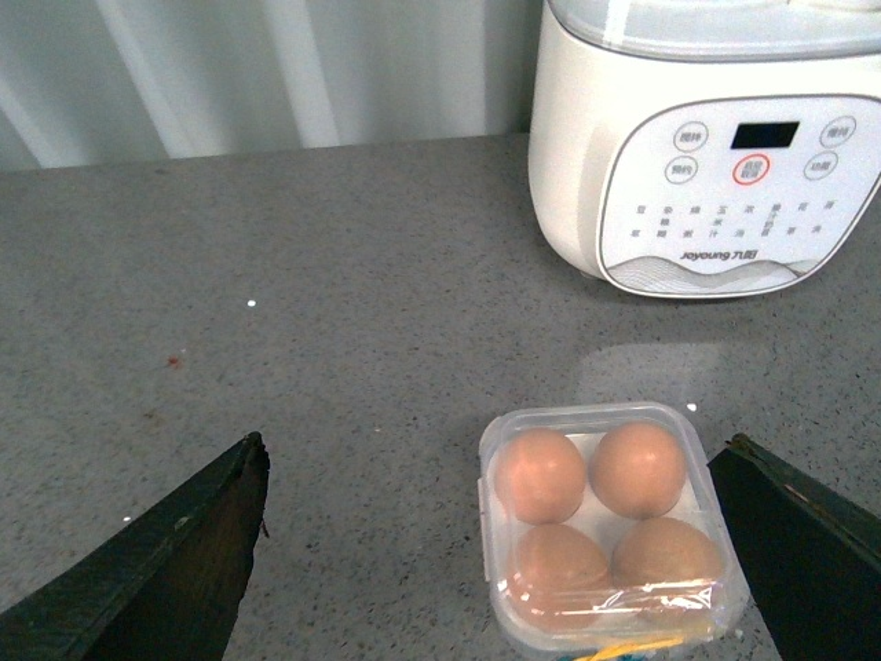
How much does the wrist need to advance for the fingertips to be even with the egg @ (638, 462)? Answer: 10.3 centimeters.
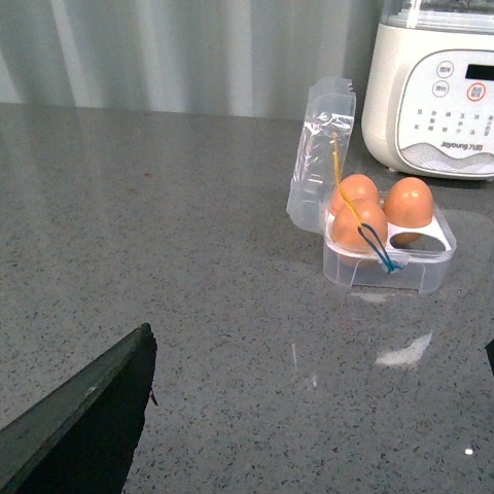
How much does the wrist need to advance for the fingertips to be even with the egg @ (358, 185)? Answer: 24.0 centimeters.
